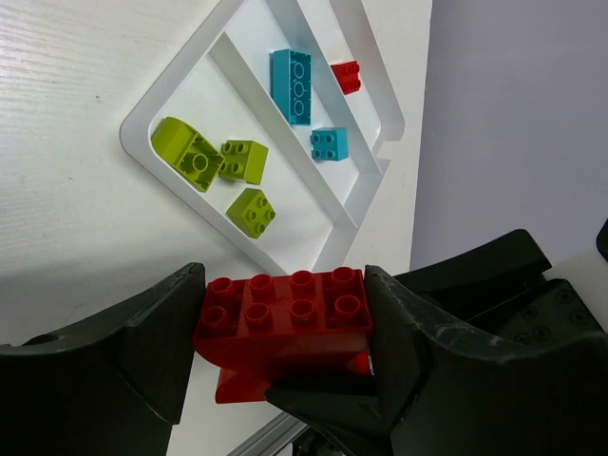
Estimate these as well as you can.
> distance from the surface at (428,160) to the surface at (581,214) (millimetres)? Number only.
246
> How far is the surface at (310,320) from me, looking through this camera (millimetres)? Number only.
123
> The surface at (217,416) closer than the surface at (342,294)?
No.
> Estimate depth: the surface at (540,285). (Unit: millimetres) Number only.
162
> Length of the straight line joining the surface at (342,294) and the surface at (540,285) (millimetres)? Number only.
94
> depth of the surface at (581,214)
(Unit: millimetres) Number only.
549
> distance from camera to the surface at (428,160) (millimetres)? Number only.
673
> Find the depth of the surface at (408,65). (Unit: millimetres) Number only.
541
